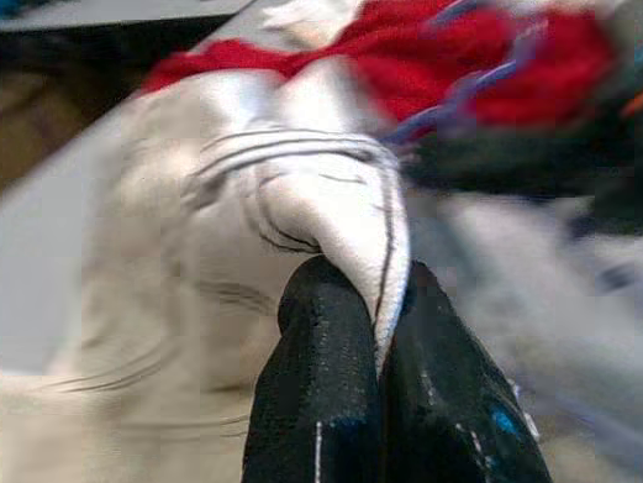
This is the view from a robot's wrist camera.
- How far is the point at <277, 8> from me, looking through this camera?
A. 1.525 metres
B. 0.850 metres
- B.
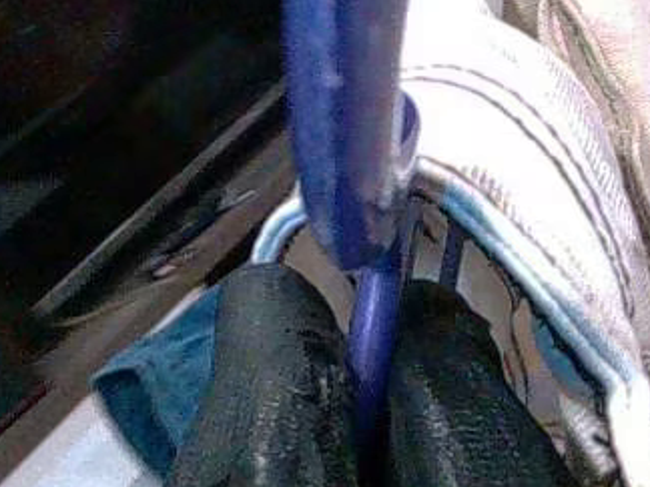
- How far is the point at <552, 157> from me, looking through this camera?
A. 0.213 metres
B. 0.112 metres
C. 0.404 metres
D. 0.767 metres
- B.
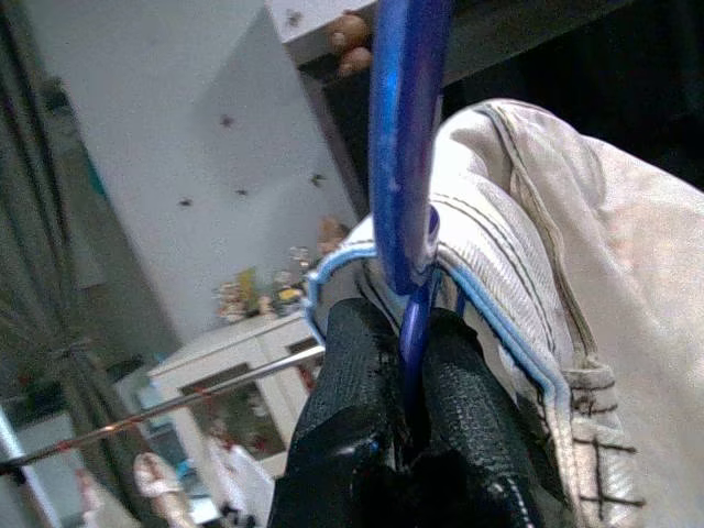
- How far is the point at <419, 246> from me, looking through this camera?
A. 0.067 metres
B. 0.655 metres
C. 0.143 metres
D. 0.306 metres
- A.
